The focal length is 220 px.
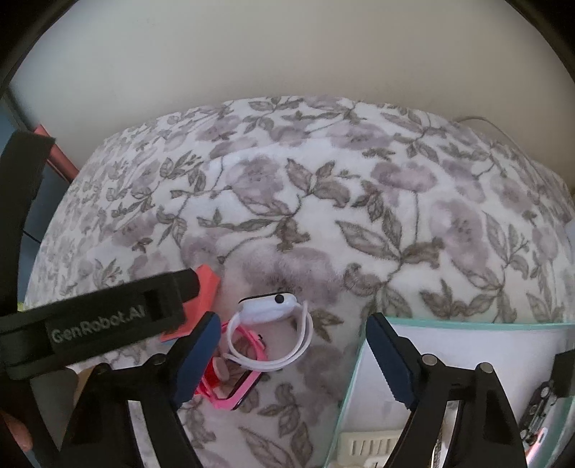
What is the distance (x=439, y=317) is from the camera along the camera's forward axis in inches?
5.43

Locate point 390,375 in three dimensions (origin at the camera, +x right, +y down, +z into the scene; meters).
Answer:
(0.042, 0.051, 0.076)

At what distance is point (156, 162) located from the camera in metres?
0.293

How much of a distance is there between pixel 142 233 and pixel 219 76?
0.327 metres

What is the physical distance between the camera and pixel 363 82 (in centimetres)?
26.0

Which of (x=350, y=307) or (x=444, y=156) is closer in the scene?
(x=350, y=307)

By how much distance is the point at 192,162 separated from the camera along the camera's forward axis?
0.868ft

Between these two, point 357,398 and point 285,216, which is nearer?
point 357,398

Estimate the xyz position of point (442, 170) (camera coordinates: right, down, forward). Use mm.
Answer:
(168, -93, 191)

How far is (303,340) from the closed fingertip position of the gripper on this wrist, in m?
0.024

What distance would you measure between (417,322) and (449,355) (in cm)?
5.4

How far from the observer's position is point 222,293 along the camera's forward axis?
0.588ft

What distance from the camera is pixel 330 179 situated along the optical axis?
205 mm

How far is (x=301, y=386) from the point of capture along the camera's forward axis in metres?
0.140

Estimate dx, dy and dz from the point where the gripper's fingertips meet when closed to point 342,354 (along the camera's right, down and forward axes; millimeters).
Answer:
(36, 36, 16)

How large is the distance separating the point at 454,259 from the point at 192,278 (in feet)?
0.676

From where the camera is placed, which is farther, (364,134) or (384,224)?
(364,134)

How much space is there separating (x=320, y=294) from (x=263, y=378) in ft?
0.257

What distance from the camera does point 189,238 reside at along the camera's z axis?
0.205m

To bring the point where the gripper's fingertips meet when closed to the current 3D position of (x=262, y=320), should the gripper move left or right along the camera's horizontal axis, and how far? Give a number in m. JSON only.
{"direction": "left", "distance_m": 0.021}

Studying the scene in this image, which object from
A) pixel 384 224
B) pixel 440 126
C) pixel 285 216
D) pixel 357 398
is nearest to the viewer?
pixel 357 398

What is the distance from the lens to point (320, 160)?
21.9cm

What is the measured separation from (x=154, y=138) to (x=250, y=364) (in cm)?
44.7

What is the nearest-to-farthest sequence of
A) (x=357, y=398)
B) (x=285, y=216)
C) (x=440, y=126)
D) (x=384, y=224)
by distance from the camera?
(x=357, y=398)
(x=384, y=224)
(x=285, y=216)
(x=440, y=126)

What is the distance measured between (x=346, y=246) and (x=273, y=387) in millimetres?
124

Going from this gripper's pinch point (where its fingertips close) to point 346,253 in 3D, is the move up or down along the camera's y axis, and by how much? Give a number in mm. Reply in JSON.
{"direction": "up", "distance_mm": 36}

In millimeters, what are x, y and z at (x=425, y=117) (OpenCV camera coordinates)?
(194, -196, 230)
